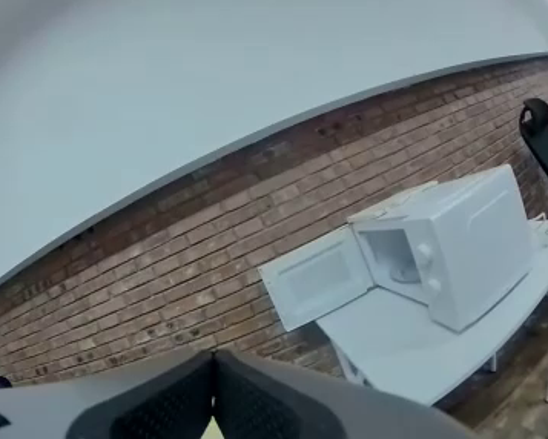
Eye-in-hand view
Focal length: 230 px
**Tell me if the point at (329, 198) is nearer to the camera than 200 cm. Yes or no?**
Yes

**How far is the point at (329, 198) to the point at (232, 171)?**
Roughly 41 cm

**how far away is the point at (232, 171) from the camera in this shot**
Roughly 92 cm

